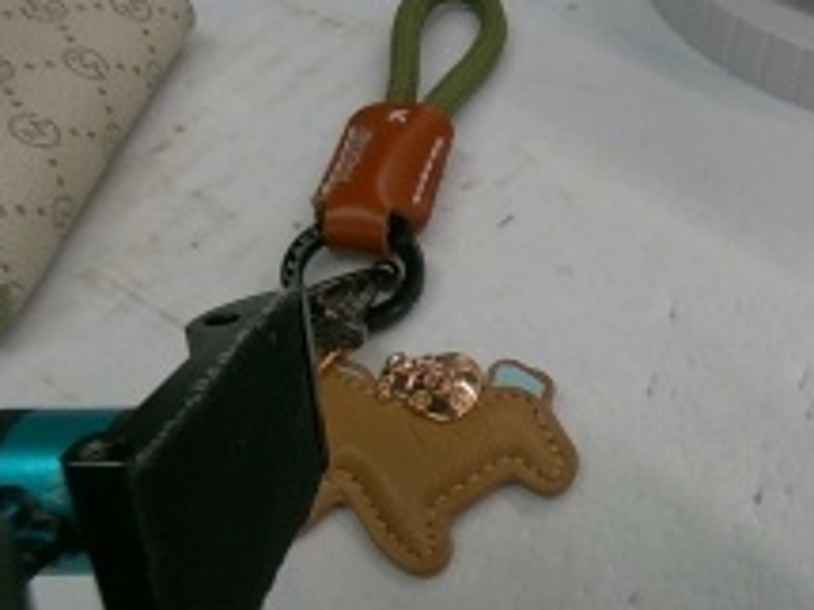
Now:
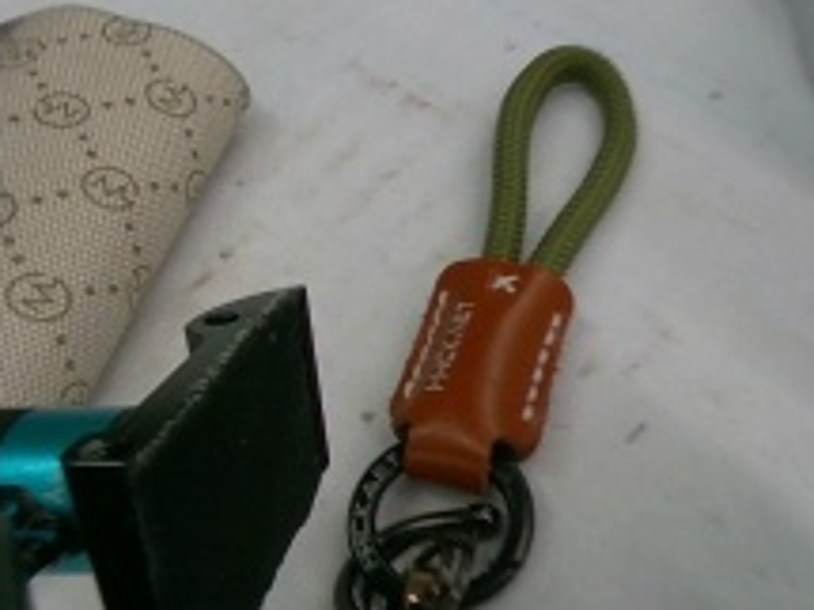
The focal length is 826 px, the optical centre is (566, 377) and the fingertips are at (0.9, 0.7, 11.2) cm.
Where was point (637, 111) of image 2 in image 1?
[507, 16]
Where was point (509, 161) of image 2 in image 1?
[402, 45]
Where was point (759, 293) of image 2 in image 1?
[603, 131]
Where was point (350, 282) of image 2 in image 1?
[280, 140]
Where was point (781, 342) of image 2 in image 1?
[620, 160]
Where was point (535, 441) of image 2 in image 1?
[424, 218]
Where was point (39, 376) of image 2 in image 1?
[37, 184]
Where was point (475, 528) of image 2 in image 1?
[379, 275]
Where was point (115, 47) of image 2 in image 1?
out of view
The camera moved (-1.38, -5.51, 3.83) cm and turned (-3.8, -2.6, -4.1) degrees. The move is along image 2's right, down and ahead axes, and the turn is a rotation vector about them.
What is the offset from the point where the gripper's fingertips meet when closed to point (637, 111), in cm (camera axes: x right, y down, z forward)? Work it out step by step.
In image 1: (507, 16)
Lens distortion: small
Without the rotation = (507, 16) rotated by (3.8, 2.6, 4.1) degrees = (572, -53)
Parallax in y = -53 - 111 = -164 px
Pixels from centre = -53 - 377 = -430 px
Depth = (focal length · move down - pixels from centre · move ahead) / parallax = (826 · (-5.51) - (-430) · 3.83) / (-164) = (-4551.26 - (-1646.9)) / (-164) = -2904.36 / (-164) = 17.7 cm
Right of the camera = (x - centre x) · depth / focal length = (637 - 566) · 17.7 / 826 = 1.5 cm
Down from the camera = (y - centre y) · depth / focal length = (111 - 377) · 17.7 / 826 = -5.7 cm
From the fingertips = (right, down, depth) - fingertips = (1.5, -5.7, 17.7) - (0.9, 0.7, 11.2) = (0.6, -6.4, 6.5) cm
If I closed now, would that point be between the fingertips? no
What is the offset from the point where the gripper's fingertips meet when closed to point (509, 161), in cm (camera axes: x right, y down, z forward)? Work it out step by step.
In image 1: (402, 45)
Lens distortion: small
Without the rotation = (402, 45) rotated by (3.8, 2.6, 4.1) degrees = (463, -28)
Parallax in y = -28 - 161 = -189 px
Pixels from centre = -28 - 377 = -405 px
Depth = (focal length · move down - pixels from centre · move ahead) / parallax = (826 · (-5.51) - (-405) · 3.83) / (-189) = (-4551.26 - (-1551.15)) / (-189) = -3000.11 / (-189) = 15.9 cm
Right of the camera = (x - centre x) · depth / focal length = (509 - 566) · 15.9 / 826 = -1.1 cm
Down from the camera = (y - centre y) · depth / focal length = (161 - 377) · 15.9 / 826 = -4.2 cm
From the fingertips = (right, down, depth) - fingertips = (-1.1, -4.2, 15.9) - (0.9, 0.7, 11.2) = (-2.0, -4.9, 4.7) cm
If I closed now, would that point be between the fingertips? no
